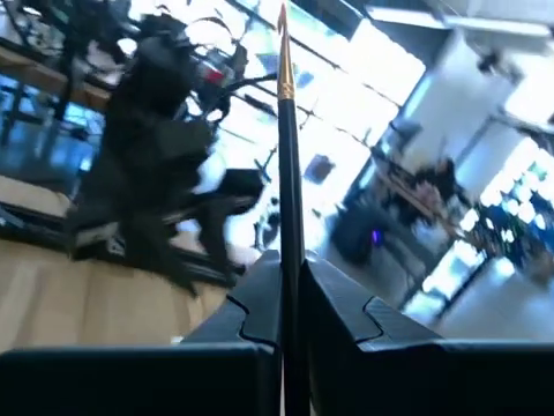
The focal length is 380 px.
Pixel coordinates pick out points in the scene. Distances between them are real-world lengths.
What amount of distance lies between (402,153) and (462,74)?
1390mm

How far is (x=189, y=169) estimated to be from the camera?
1.059 feet

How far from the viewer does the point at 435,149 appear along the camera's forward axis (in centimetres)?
437.6

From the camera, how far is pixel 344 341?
6.7cm

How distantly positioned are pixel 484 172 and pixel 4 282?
4850mm

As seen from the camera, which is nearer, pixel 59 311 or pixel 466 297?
pixel 59 311

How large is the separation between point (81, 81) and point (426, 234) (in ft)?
9.77

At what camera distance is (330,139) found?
15.969 ft

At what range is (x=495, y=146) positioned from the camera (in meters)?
4.38

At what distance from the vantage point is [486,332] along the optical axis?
12.227 feet

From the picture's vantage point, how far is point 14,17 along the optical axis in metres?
1.43

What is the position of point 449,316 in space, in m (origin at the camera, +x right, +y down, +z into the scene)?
(1.633, 1.023, 3.616)

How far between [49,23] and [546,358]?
1852 millimetres

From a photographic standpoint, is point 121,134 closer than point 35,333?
Yes

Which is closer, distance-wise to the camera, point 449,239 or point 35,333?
point 35,333

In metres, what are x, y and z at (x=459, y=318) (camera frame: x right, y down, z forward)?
(1.782, 1.076, 3.723)

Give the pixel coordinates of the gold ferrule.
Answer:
[284,80]

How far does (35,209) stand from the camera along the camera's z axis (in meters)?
0.62
